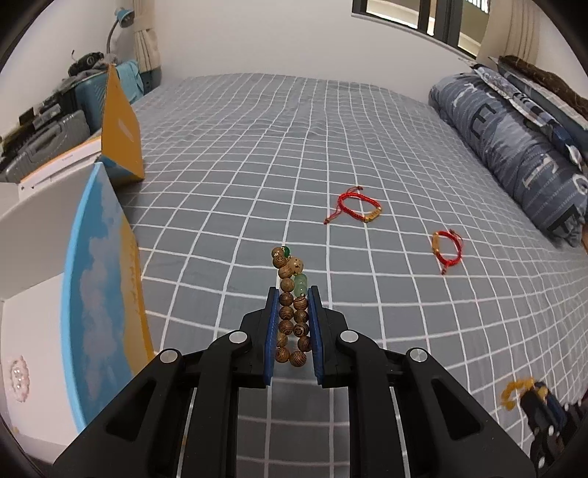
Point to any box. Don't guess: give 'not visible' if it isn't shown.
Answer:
x=99, y=265
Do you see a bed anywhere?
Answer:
yes
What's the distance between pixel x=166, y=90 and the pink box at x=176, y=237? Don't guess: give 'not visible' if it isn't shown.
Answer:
not visible
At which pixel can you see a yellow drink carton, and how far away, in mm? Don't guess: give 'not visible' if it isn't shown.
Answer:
not visible
